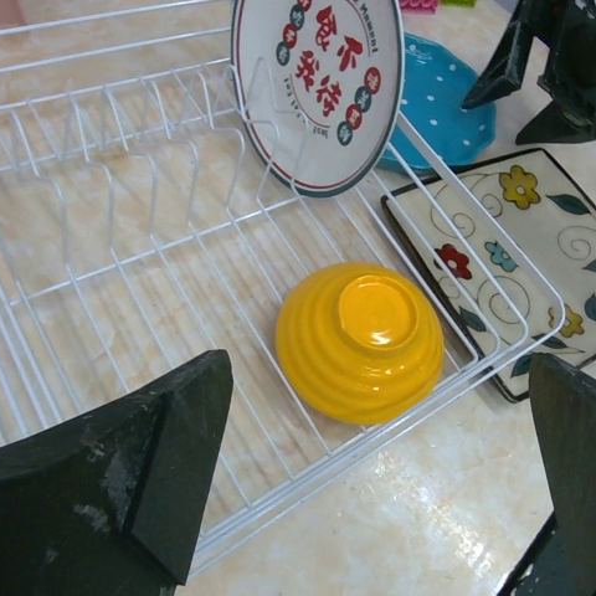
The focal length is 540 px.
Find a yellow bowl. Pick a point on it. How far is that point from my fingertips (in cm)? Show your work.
Where the fingertips would meet: at (376, 368), depth: about 14.9 cm
Yellow bowl: at (358, 325), depth: about 34.9 cm
Forward = object depth - fingertip depth = 34.9 - 14.9 = 20.0 cm
Right of the fingertips: about -1.2 cm
Down from the fingertips: about -0.1 cm
Total distance = sqrt(forward^2 + right^2 + down^2) = sqrt(20.0^2 + (-1.2)^2 + (-0.1)^2) = 20.0 cm
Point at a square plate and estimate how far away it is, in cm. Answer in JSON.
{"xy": [523, 186], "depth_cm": 54.0}
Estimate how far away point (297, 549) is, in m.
0.34
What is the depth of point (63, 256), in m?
0.40
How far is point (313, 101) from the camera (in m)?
0.43
